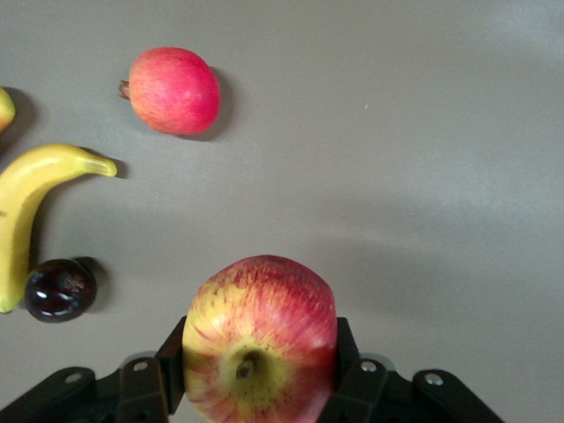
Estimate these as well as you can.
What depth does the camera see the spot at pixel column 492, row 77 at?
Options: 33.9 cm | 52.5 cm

33.9 cm

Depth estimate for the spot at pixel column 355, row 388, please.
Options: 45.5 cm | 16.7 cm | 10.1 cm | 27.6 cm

10.1 cm

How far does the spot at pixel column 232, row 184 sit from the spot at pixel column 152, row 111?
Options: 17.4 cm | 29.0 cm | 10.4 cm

10.4 cm

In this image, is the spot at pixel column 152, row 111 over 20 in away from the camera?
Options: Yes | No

No

